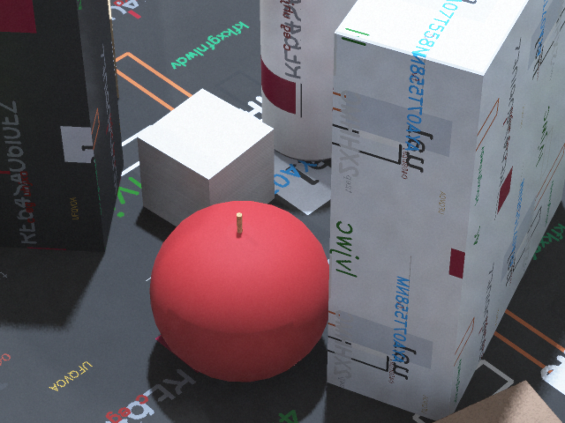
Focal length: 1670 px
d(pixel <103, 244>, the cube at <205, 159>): 69 millimetres
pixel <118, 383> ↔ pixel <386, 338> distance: 131 millimetres
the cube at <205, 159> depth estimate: 821 millimetres
